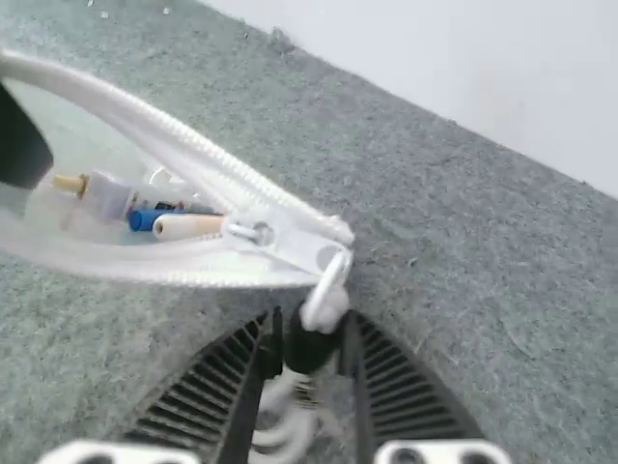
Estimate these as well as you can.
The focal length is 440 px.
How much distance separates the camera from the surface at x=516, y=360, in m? approximately 0.249 m
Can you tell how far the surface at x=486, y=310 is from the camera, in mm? approximately 267 mm
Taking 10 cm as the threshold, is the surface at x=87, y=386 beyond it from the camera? yes
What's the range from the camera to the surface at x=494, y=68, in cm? approximately 32.8 cm
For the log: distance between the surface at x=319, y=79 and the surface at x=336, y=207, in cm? approximately 15.4 cm
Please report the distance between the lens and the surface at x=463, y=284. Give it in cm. approximately 27.8 cm
